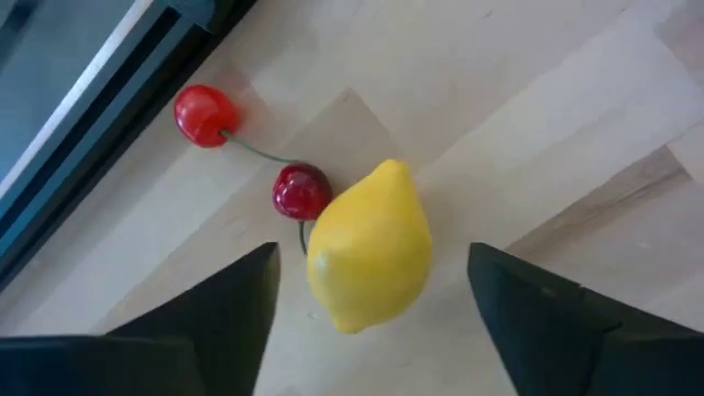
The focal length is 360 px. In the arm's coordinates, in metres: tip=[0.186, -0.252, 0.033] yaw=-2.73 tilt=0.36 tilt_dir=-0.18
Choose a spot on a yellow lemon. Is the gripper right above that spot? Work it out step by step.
Yellow lemon: pixel (370, 244)
Going straight down, the gripper lands at: (387, 258)
Gap right in the image ≈ -0.005 m
Gap up in the image ≈ 0.003 m
Image right, in the arm's axes = (cos(yaw), sin(yaw)) = (cos(-2.73), sin(-2.73)) = (-0.916, -0.400)
Image up, in the arm's axes = (-sin(yaw), cos(yaw)) = (0.400, -0.916)
Move = gap right * image right + gap up * image up = -0.005 * (-0.916, -0.400) + 0.003 * (0.400, -0.916) = (0.006, -0.001) m
New position = tip + move = (0.186, -0.252) + (0.006, -0.001) = (0.192, -0.253) m
Distance to move = sqrt(0.006^2 + (-0.001)^2) = 0.006 m
Lined up (within 0.02 m)? 0.006 < 0.02, so yes
